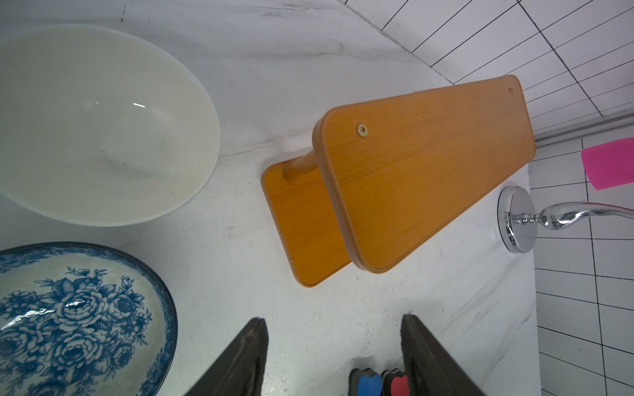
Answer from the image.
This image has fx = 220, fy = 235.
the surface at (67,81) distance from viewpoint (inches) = 6.0
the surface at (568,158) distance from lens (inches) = 23.5
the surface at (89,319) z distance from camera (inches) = 6.4
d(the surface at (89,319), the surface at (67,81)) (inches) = 6.2
